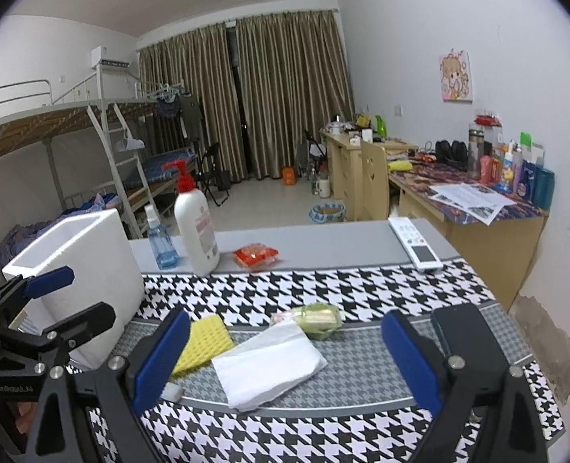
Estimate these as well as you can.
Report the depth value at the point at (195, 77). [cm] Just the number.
307.3

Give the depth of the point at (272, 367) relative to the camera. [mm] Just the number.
223

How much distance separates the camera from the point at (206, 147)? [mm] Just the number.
3562

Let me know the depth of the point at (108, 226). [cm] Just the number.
27.6

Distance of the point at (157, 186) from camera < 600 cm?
yes

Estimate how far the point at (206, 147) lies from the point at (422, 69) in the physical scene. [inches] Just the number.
125.6

